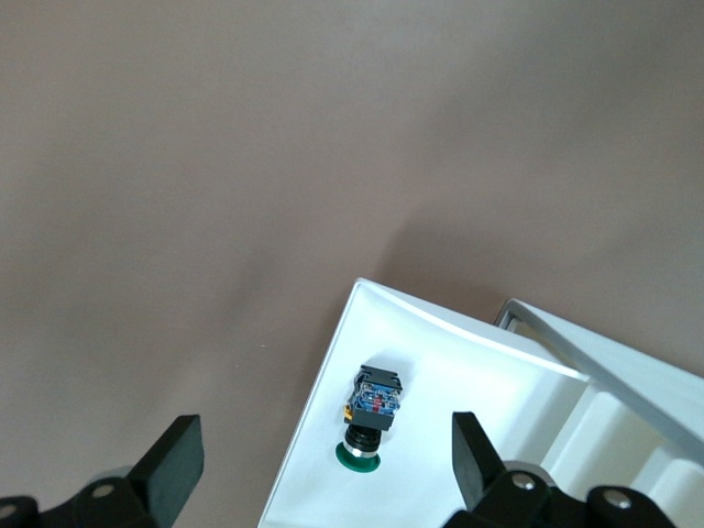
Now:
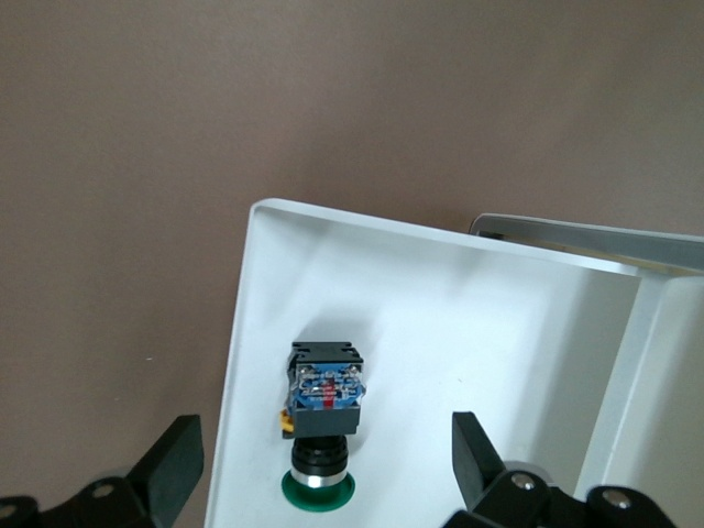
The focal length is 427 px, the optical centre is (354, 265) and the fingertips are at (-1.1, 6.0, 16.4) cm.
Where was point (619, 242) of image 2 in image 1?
[582, 359]
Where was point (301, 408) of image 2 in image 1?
[359, 408]
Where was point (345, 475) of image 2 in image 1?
[376, 455]
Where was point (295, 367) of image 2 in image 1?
[360, 383]
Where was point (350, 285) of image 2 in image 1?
[405, 339]
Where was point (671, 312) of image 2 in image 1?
[599, 411]
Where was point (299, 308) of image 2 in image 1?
[371, 345]
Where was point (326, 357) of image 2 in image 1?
[380, 381]
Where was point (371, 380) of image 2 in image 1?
[404, 400]
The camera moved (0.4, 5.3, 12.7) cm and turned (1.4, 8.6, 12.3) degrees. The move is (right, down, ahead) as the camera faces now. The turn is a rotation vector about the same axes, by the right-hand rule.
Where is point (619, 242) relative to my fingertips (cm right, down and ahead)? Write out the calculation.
Same point in image 1: (582, 359)
Lens distortion: small
Without the rotation = (582, 359) rotated by (-1.4, -8.6, -12.3) degrees = (521, 322)
Shift in x = 521 − 619 = -98 px
Pixels from centre = 521 − 354 = 167 px
Depth = (focal length × move right − pixels from centre × move ahead) ÷ shift = (427 × 0.4 − 167 × 12.7) ÷ (-98) = (170.8 − 2120.9) ÷ (-98) = -1950.1 ÷ (-98) = 19.9 cm
Right of the camera ≈ 12.5 cm
Down from the camera ≈ -1.1 cm
Offset = (right, down, depth) − fingertips = (12.5, -1.1, 19.9) − (-1.1, 6.0, 16.4) = (13.6, -7.1, 3.5) cm
Would closing now pinch that exact spot? no
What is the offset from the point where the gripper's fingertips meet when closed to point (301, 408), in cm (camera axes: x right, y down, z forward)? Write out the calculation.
Same point in image 1: (359, 408)
Lens distortion: small
Without the rotation = (359, 408) rotated by (-1.4, -8.6, -12.3) degrees = (327, 423)
Shift in x = 327 − 301 = 26 px
Pixels from centre = 327 − 354 = -27 px
Depth = (focal length × move right − pixels from centre × move ahead) ÷ shift = (427 × 0.4 − (-27) × 12.7) ÷ 26 = (170.8 − (-342.9)) ÷ 26 = 513.7 ÷ 26 = 19.8 cm
Right of the camera = (x − centre x) × depth ÷ focal length = (301 − 354) × 19.8 ÷ 427 = -2.5 cm
Down from the camera = (y − centre y) × depth ÷ focal length = (408 − 265) × 19.8 ÷ 427 = 6.6 cm
Offset = (right, down, depth) − fingertips = (-2.5, 6.6, 19.8) − (-1.1, 6.0, 16.4) = (-1.4, 0.6, 3.4) cm
Would closing now pinch that exact spot? no
